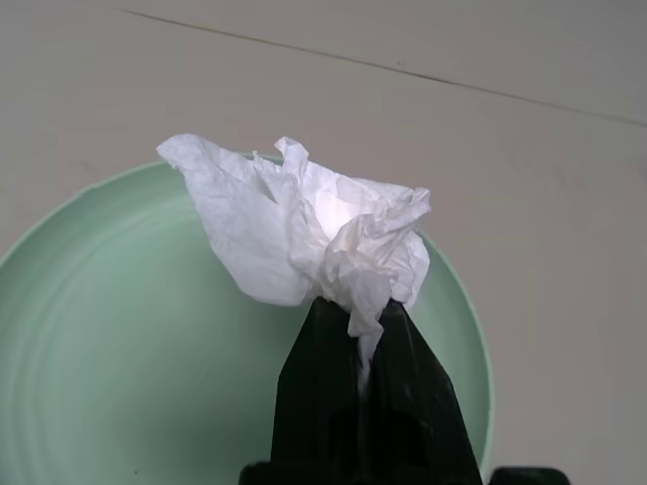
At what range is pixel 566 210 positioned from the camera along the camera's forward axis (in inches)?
11.09

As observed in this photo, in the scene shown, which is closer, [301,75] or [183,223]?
[183,223]

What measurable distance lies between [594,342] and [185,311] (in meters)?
0.204

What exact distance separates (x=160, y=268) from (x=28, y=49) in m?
0.207

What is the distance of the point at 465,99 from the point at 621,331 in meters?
0.189

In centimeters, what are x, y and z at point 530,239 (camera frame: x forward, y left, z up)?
(26.2, -12.1, 0.2)

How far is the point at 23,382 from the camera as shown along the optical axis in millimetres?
157

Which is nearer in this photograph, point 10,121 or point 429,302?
point 429,302

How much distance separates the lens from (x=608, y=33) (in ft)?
1.421

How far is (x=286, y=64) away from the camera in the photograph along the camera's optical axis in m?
0.323

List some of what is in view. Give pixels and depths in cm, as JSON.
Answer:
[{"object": "green plate", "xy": [165, 350], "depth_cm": 17.8}]

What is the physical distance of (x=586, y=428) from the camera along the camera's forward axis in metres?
0.201

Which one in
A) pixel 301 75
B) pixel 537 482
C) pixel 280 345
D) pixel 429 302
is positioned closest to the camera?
pixel 537 482

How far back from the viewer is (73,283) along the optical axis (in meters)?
0.184

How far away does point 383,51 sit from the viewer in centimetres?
35.3

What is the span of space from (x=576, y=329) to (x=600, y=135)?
17.9 centimetres

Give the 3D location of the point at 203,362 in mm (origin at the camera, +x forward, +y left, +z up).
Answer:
(178, 49, -49)

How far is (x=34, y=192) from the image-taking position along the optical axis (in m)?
0.224
